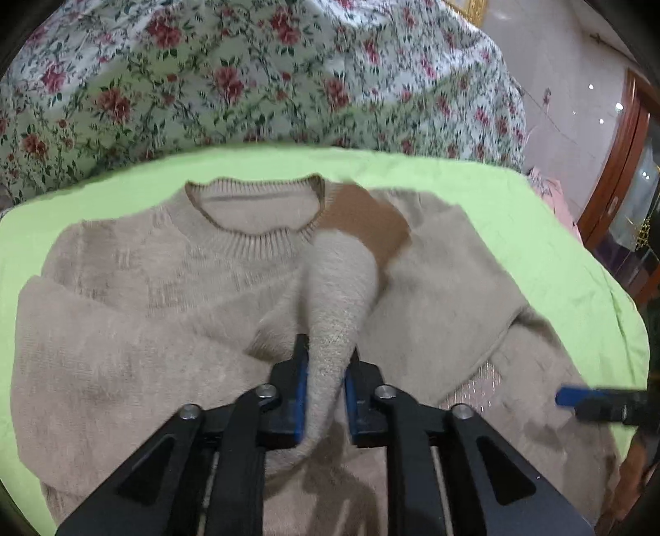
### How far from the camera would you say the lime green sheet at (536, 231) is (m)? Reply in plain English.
Estimated at 0.385 m.

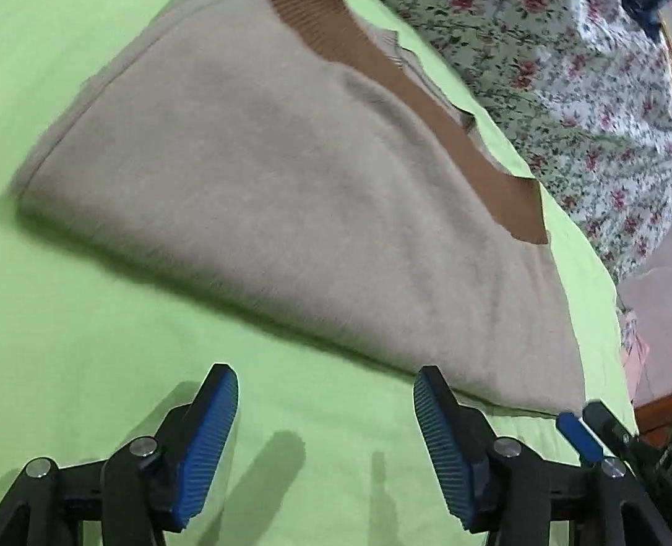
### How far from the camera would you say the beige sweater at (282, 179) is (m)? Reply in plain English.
Estimated at 0.170 m.

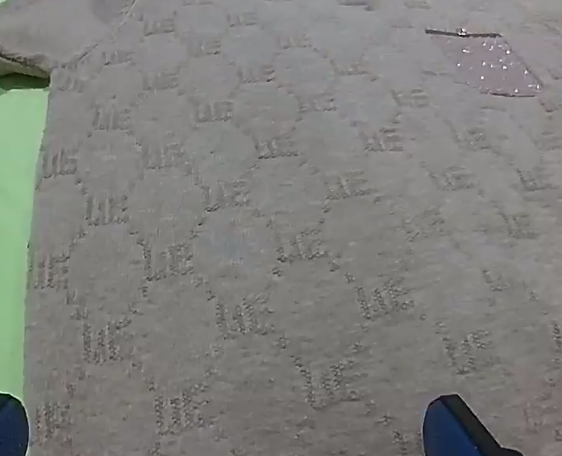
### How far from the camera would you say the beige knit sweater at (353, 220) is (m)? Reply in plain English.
Estimated at 0.248 m.

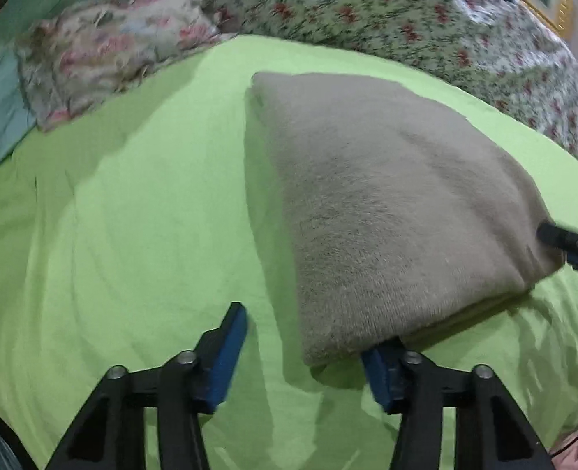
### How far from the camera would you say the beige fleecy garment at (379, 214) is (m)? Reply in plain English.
Estimated at 0.113 m.

